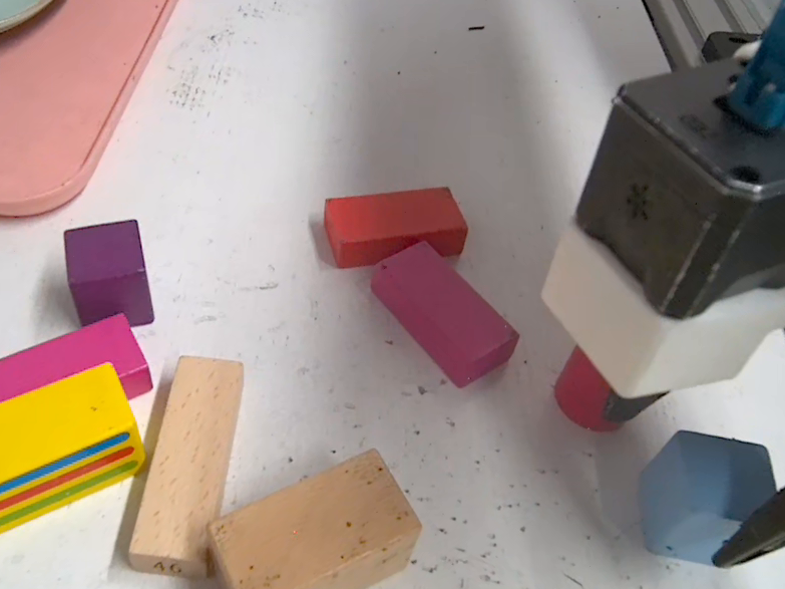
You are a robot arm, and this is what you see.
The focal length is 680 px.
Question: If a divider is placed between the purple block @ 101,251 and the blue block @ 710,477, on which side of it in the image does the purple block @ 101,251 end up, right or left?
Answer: left

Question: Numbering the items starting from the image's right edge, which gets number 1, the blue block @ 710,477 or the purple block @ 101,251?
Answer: the blue block

